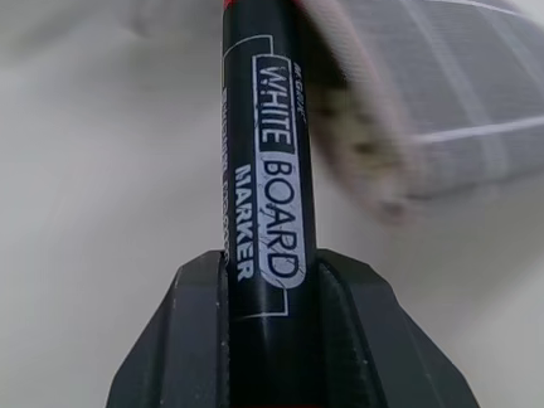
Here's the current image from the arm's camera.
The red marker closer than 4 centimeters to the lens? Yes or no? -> no
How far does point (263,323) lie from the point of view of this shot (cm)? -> The depth of point (263,323) is 8.0 centimeters.
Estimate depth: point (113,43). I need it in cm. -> The scene depth at point (113,43) is 19.5 centimeters.
